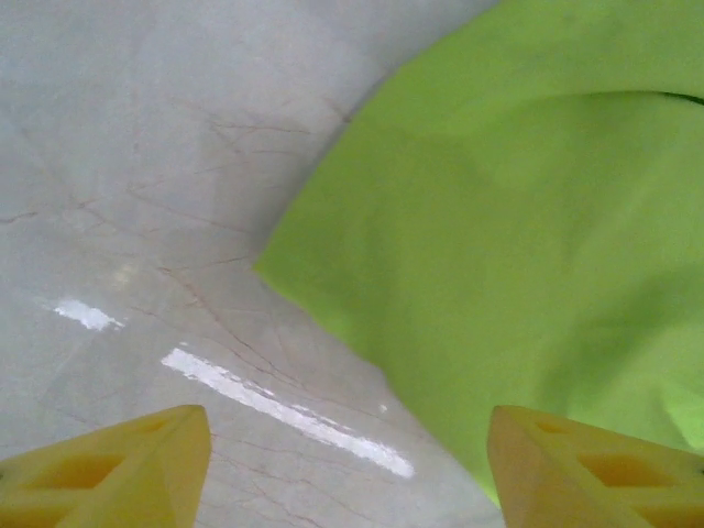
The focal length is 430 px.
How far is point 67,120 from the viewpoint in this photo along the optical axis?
11.5cm

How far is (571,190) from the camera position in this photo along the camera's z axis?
0.491 feet

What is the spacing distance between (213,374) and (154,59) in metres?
0.095

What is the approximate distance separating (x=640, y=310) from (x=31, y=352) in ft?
0.702

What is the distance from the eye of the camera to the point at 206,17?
11.6 centimetres

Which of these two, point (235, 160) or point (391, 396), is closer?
point (235, 160)

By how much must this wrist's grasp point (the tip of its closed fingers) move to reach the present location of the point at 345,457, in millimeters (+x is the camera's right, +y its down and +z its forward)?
(-1, 35, 65)

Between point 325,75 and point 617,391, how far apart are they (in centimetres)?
16.7

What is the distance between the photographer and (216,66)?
0.119m

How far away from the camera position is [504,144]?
0.462 feet

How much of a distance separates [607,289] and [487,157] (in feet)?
0.239

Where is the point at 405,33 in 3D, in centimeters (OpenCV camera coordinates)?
(1.8, -6.8, 12.7)

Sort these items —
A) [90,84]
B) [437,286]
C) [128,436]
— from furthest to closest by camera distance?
1. [437,286]
2. [90,84]
3. [128,436]

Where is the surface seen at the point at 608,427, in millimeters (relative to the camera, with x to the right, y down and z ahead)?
(110, 68, 179)

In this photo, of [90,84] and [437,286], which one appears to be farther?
[437,286]

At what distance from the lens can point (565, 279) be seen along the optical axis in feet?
0.519

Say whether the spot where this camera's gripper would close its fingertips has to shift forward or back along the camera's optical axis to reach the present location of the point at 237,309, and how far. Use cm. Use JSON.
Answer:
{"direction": "forward", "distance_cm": 4.4}

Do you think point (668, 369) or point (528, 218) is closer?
point (528, 218)

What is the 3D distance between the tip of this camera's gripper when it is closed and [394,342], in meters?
0.060

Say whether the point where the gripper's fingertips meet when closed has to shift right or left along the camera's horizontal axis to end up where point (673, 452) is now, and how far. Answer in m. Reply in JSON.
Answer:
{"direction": "right", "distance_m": 0.052}

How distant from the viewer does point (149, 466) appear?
6.7 centimetres

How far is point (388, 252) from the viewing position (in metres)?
0.141

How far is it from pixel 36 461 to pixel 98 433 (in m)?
0.010

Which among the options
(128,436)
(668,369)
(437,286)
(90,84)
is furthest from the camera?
(668,369)

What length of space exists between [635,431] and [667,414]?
0.016m

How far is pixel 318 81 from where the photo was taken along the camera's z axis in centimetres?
12.5

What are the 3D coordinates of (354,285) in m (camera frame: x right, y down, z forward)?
(0.003, 0.007, 0.141)
